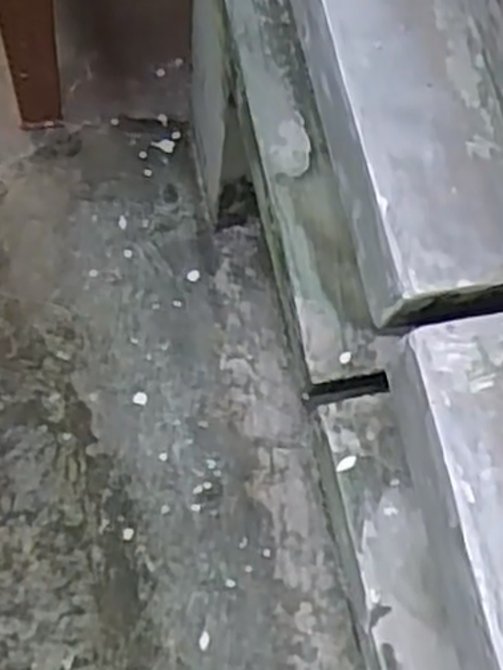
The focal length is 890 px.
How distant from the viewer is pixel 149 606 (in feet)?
3.992

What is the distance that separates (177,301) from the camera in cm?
130.6

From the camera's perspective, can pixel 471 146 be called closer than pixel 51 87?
Yes

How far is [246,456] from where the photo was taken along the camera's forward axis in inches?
49.72

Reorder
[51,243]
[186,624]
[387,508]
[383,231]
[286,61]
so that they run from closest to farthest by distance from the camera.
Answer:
[383,231], [387,508], [286,61], [186,624], [51,243]

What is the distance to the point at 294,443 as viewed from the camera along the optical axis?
1.264m

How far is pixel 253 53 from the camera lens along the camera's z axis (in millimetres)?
835

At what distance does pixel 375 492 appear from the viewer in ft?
2.453

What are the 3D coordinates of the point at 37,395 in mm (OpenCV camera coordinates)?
(-305, 84, 1285)

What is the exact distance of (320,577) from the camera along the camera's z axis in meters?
1.221

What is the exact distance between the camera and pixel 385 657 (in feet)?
2.371

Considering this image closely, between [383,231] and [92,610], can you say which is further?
[92,610]

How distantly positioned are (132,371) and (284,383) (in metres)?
0.217

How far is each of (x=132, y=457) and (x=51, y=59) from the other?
1.928 feet

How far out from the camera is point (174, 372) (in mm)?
1288

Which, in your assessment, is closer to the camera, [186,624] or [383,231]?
[383,231]

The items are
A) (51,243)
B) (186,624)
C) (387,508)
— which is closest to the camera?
(387,508)

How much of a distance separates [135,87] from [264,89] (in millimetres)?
653

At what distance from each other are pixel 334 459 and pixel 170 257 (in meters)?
0.633

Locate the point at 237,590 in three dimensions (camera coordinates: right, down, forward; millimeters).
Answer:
(-19, 331, 1221)

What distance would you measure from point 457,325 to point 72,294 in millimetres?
899

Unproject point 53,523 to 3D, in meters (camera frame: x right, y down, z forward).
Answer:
(-0.269, 0.252, 1.243)

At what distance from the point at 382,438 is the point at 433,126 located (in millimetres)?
320
